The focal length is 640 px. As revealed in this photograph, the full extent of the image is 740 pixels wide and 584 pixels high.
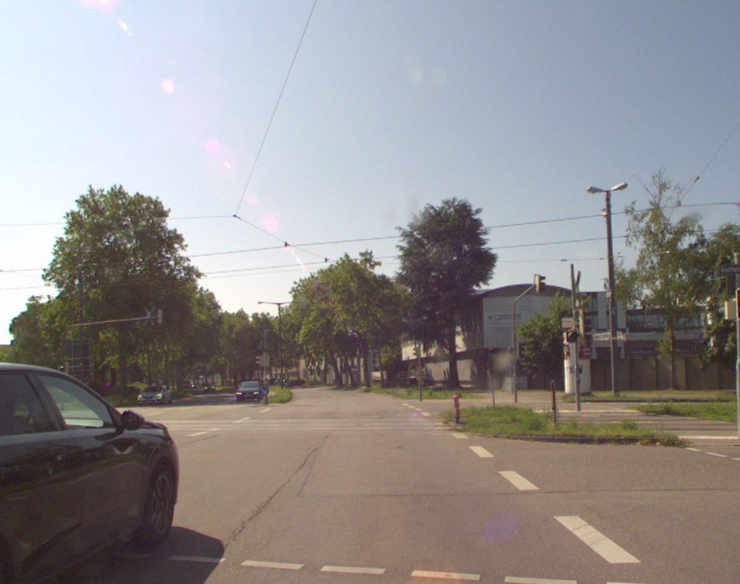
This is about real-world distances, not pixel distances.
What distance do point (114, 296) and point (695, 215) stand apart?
136ft

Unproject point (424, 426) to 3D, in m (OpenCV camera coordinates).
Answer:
(1.57, 3.82, 17.99)

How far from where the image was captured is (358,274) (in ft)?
186

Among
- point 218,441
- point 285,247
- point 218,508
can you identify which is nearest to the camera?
point 218,508

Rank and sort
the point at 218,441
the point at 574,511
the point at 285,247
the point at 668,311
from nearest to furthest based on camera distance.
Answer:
1. the point at 574,511
2. the point at 218,441
3. the point at 285,247
4. the point at 668,311

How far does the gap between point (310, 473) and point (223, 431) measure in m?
9.43

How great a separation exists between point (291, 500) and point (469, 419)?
1209 centimetres

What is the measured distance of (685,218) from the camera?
4010 cm

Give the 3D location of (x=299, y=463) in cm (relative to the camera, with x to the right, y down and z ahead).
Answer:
(-119, 288, 1062)

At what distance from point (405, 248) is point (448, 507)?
57.8 m

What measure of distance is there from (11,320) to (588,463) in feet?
255

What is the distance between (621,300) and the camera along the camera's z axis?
39804 millimetres

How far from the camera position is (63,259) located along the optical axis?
56744 millimetres

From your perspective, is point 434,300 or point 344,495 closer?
point 344,495

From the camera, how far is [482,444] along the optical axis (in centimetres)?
1266

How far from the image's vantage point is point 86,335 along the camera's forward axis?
49604 mm

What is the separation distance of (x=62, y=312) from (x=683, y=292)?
46.2 metres

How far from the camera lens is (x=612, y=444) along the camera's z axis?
1205 centimetres

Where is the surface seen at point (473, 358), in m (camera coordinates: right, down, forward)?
(10.53, 6.81, 64.61)

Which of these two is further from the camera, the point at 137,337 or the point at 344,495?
the point at 137,337

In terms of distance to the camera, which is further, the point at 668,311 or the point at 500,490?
the point at 668,311

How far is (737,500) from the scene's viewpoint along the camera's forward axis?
709 centimetres

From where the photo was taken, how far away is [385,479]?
892 cm
